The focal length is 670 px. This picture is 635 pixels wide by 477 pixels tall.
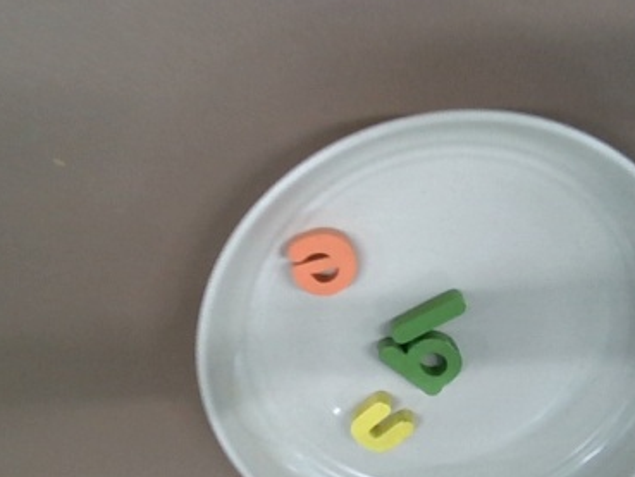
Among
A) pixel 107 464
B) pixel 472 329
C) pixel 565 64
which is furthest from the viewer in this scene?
pixel 107 464

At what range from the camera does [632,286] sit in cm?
25.3

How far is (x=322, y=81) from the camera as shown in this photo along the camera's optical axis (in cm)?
24.2

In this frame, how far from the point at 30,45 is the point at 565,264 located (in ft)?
0.69

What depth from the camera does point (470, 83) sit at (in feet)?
0.79

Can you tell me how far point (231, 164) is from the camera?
255mm

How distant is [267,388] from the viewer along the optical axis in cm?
27.7

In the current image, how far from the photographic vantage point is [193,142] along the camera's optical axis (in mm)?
253

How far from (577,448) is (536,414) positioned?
2.4 cm

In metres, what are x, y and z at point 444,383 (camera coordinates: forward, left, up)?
(0.271, -0.053, -0.060)

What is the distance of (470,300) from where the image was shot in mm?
265

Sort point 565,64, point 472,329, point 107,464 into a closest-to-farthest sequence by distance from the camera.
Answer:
point 565,64, point 472,329, point 107,464

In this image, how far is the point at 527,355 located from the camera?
0.27 m

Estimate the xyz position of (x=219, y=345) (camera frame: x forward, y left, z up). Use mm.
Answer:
(258, 37, -41)

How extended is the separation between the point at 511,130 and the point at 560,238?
0.06 metres

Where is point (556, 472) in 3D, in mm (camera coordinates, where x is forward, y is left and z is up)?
(283, -107, -105)

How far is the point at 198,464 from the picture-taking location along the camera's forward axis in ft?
1.00

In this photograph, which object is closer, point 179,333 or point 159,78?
point 159,78

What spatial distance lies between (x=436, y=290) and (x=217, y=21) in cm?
12.7

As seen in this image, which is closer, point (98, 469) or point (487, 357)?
point (487, 357)

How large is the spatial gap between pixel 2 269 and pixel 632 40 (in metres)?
0.25

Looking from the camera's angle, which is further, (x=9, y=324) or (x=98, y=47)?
(x=9, y=324)

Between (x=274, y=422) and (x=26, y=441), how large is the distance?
0.12m
